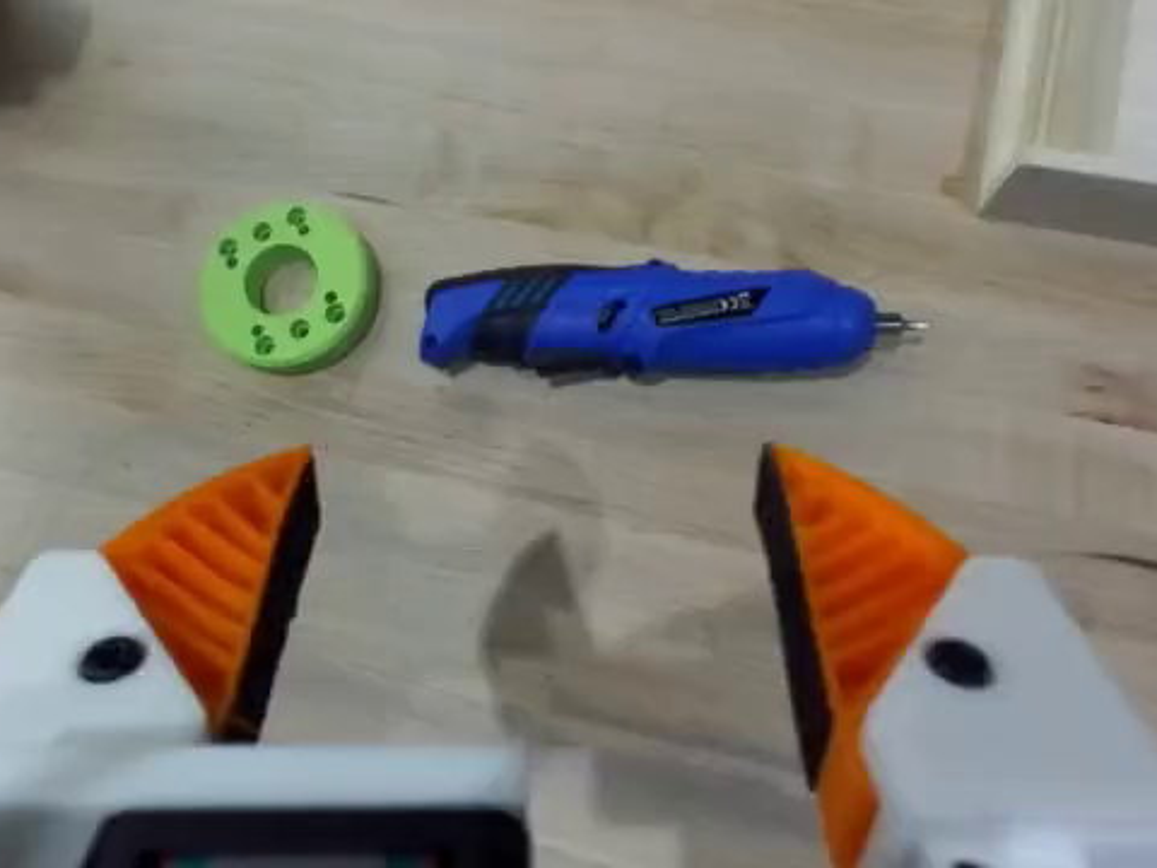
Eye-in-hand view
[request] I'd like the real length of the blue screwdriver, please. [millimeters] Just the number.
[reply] 220
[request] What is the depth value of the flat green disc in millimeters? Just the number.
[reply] 458
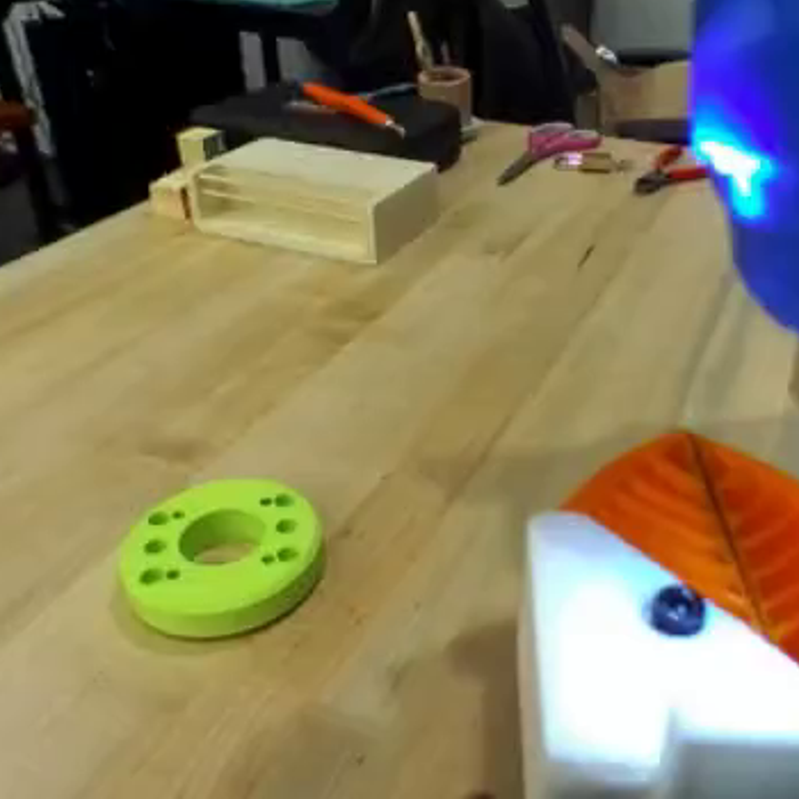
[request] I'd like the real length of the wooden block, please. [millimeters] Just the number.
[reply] 215
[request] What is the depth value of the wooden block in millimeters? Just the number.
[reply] 684
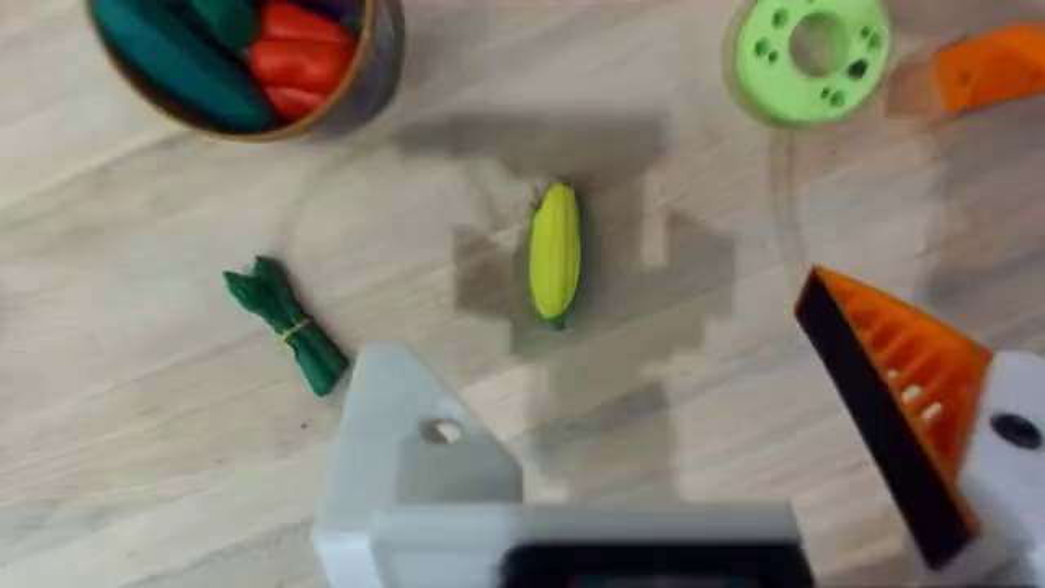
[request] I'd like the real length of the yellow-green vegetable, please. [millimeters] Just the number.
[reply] 93
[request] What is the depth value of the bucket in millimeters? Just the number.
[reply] 341
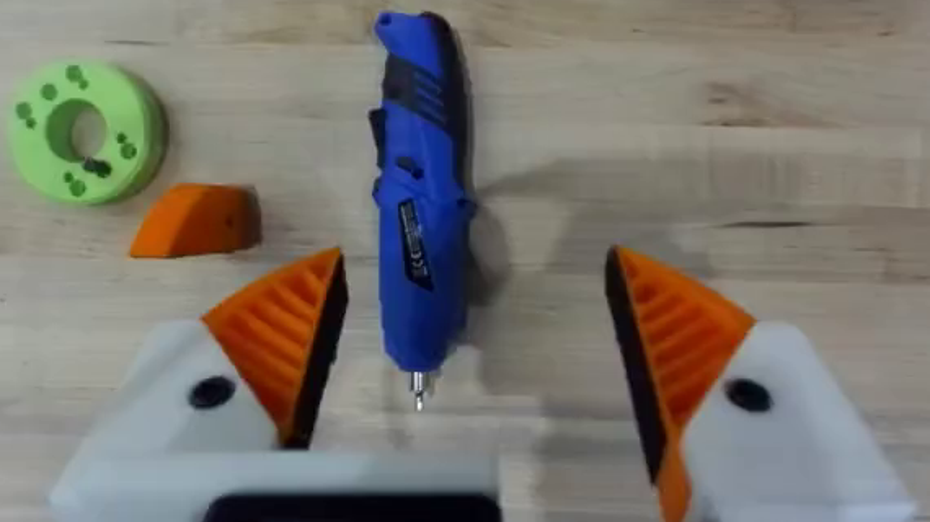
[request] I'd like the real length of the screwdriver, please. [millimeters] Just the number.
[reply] 201
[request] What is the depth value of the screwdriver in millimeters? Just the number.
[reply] 326
